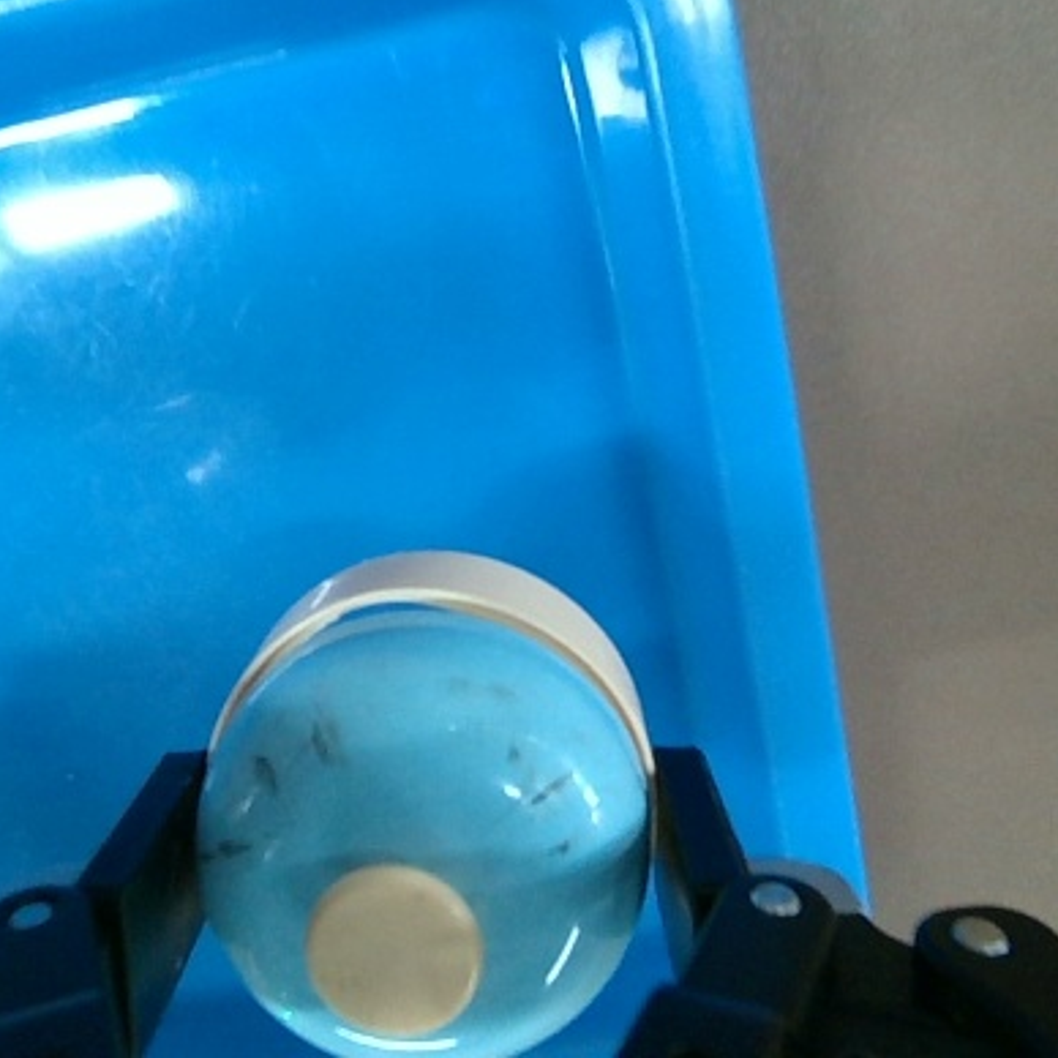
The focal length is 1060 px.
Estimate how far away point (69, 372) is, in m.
0.201
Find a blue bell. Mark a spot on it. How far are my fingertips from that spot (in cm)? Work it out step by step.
Where the fingertips would meet: at (430, 792), depth ~ 16.4 cm
Blue bell: at (429, 813), depth ~ 12.0 cm
Ahead = object depth - fingertip depth = 12.0 - 16.4 = -4.4 cm
Right of the fingertips ~ 0.3 cm
Down from the fingertips ~ -1.4 cm
Total distance = sqrt(ahead**2 + right**2 + down**2) = sqrt((-4.4)**2 + 0.3**2 + (-1.4)**2) = 4.6 cm
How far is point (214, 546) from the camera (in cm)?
20.8
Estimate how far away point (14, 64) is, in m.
0.170
